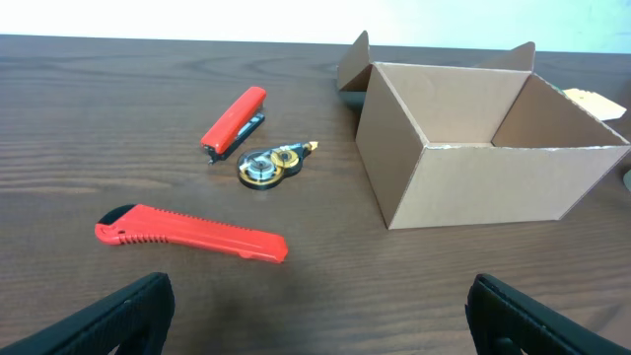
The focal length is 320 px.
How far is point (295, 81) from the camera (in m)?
0.477
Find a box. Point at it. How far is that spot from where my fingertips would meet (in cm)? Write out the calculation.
Where the fingertips would meet: at (314, 291), depth ≈ 9.5 cm
Box: at (485, 152), depth ≈ 23.8 cm
Ahead = object depth − fingertip depth = 23.8 − 9.5 = 14.3 cm
Right of the fingertips ≈ 12.6 cm
Down from the fingertips ≈ -5.3 cm
Distance = √(ahead² + right² + down²) = √(14.3² + 12.6² + (-5.3)²) = 19.8 cm
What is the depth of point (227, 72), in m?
0.473
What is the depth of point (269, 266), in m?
0.252
